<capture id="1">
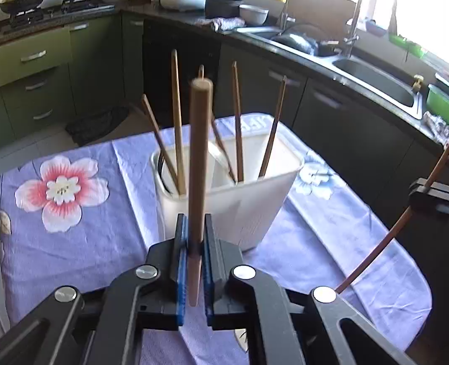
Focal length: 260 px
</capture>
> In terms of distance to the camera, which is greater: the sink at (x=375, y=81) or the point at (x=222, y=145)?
the sink at (x=375, y=81)
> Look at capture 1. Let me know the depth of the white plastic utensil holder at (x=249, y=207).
256 millimeters
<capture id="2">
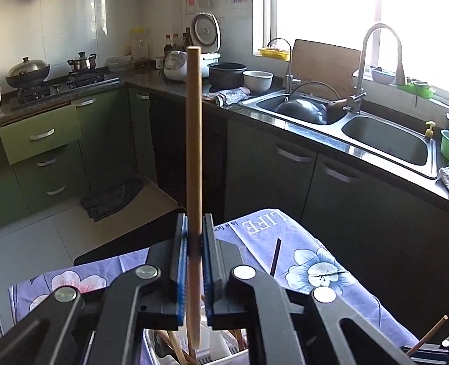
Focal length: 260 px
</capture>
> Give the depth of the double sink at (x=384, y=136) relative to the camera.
949 millimeters
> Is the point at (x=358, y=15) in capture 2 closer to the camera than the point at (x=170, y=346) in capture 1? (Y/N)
N
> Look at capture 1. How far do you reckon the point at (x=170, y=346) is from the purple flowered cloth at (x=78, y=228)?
208 millimeters
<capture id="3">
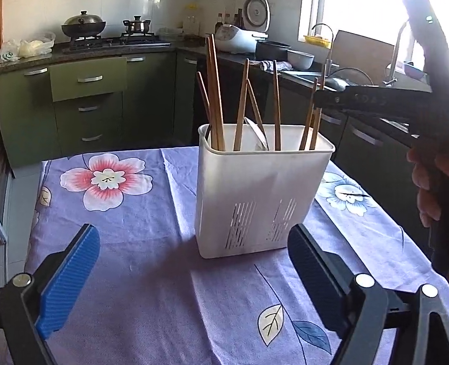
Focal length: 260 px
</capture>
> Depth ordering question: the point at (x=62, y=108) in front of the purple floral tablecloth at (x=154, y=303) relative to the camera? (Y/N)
N
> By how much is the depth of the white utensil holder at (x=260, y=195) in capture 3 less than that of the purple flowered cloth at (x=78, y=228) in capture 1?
57 millimeters
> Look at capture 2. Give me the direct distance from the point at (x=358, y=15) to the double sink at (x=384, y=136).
645 millimeters
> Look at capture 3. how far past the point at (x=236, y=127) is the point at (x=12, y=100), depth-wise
810 millimeters
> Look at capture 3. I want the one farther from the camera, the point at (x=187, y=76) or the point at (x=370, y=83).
the point at (x=187, y=76)
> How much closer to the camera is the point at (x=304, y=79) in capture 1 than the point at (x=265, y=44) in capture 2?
641 millimeters
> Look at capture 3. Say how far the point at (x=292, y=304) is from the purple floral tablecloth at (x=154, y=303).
159 millimeters
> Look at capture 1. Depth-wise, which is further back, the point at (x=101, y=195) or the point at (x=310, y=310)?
the point at (x=101, y=195)
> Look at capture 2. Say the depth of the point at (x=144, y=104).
1427 millimeters
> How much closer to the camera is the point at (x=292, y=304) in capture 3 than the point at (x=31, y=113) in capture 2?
813 millimeters
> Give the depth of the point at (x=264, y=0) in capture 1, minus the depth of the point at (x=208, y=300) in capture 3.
962 millimeters
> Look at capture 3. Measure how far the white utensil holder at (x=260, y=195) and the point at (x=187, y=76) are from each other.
1503 millimeters
